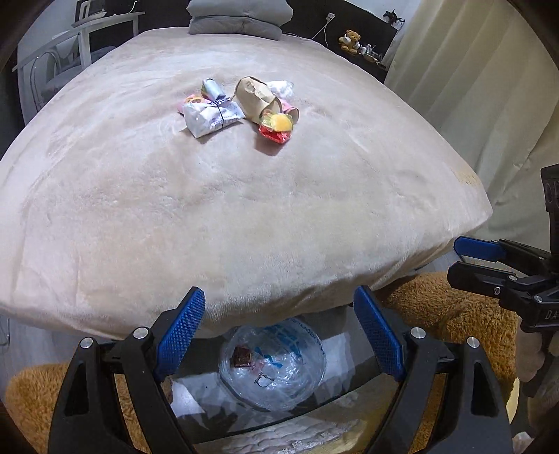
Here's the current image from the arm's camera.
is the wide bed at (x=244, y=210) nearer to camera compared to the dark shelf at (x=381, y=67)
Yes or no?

yes

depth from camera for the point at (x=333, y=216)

25.6 cm

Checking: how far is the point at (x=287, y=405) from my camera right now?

37.6 cm

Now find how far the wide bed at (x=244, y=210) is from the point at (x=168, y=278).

10.4 cm

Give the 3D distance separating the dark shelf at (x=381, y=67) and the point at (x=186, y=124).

219.3 cm

